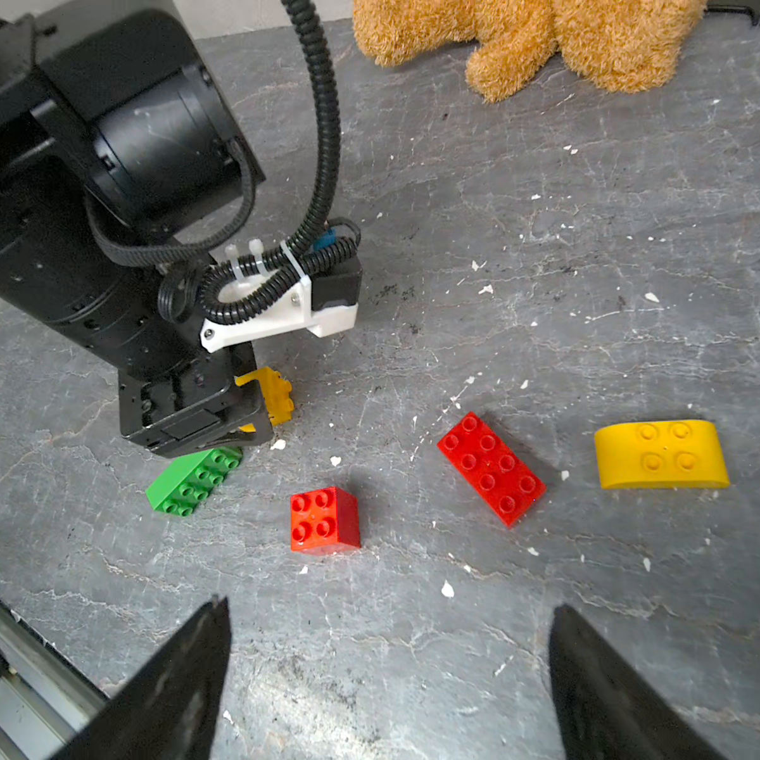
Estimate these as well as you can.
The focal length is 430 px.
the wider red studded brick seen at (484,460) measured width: 3.0 centimetres
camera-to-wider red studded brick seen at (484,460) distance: 26.5 centimetres
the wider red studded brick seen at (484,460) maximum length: 6.3 centimetres
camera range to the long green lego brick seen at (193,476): 31.6 centimetres
